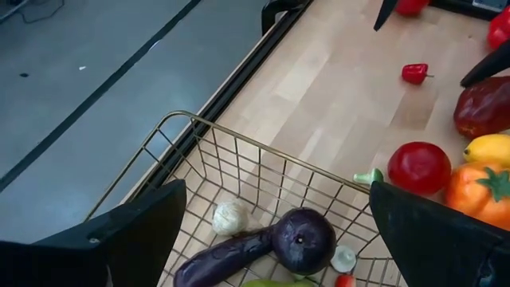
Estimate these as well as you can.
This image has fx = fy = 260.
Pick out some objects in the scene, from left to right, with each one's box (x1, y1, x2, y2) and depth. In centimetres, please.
- gold wire basket: [107, 111, 406, 287], 39.1 cm
- purple eggplant: [174, 226, 273, 287], 28.7 cm
- white garlic bulb: [212, 200, 249, 236], 31.0 cm
- round red vegetable: [273, 207, 336, 276], 26.1 cm
- white garlic bulb: [331, 245, 356, 273], 31.6 cm
- red tomato: [387, 142, 452, 195], 30.9 cm
- small red pepper: [402, 64, 433, 85], 41.7 cm
- orange persimmon: [445, 162, 510, 230], 28.5 cm
- dark red pepper: [453, 77, 510, 139], 34.0 cm
- yellow lemon: [464, 134, 510, 167], 32.3 cm

